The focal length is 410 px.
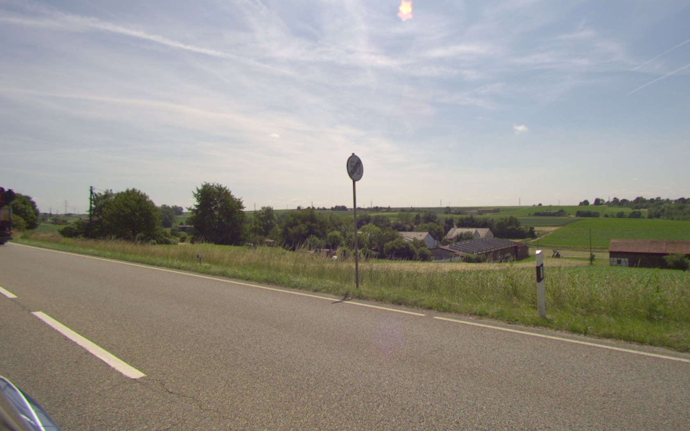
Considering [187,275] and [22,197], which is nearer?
[187,275]

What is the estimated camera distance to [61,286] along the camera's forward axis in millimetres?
9615

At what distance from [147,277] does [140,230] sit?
2173 inches

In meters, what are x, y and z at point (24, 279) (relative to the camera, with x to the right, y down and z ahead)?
(-8.19, 1.58, 10.68)

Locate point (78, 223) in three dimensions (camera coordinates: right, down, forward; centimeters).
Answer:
(-4541, 132, 7071)

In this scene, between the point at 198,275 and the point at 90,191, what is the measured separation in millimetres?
70587

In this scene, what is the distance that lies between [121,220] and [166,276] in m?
54.5

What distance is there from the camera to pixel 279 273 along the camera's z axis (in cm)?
1317

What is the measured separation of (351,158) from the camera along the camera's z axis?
9350 millimetres

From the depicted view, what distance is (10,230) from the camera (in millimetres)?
25708

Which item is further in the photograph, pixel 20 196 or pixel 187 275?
pixel 20 196

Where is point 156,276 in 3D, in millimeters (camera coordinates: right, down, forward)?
(-5288, 1657, 11611)

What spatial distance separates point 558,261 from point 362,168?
15.1ft

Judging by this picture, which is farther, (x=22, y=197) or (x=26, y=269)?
(x=22, y=197)

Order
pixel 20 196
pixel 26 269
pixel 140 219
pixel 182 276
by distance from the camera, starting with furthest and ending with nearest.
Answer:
pixel 140 219
pixel 20 196
pixel 26 269
pixel 182 276

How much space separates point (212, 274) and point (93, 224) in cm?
7051

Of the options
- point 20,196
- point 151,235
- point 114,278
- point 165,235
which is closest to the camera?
point 114,278

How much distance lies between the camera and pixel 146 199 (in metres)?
62.3

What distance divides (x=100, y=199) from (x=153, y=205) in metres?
17.1

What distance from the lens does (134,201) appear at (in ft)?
201

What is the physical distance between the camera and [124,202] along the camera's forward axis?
62.5 metres

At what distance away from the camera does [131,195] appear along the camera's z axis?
62.6 metres

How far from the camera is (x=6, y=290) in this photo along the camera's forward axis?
8.77m
